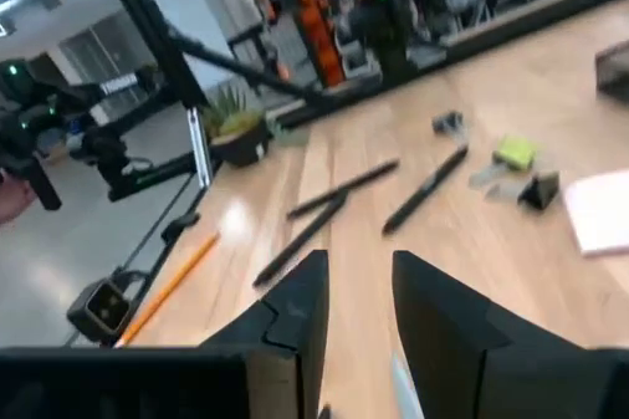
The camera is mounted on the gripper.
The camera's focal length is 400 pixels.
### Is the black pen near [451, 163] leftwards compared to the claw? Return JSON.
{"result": false}

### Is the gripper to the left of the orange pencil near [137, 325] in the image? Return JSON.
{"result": false}

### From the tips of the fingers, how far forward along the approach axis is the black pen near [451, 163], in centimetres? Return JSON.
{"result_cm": 30.6}

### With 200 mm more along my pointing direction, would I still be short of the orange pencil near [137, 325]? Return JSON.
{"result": true}

